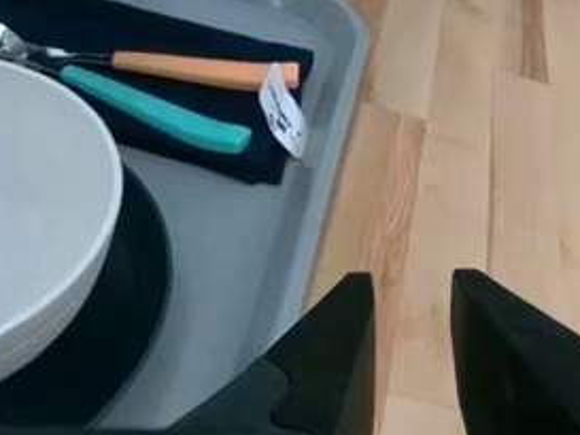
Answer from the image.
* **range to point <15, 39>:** 41.7 centimetres
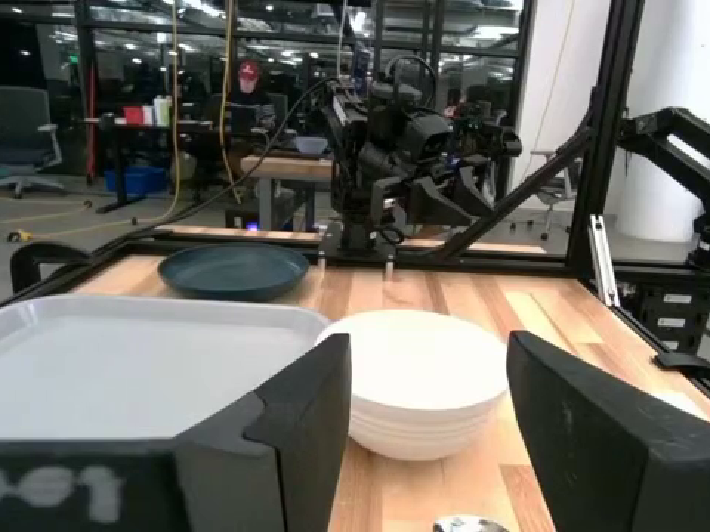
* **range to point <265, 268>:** 70.0 centimetres
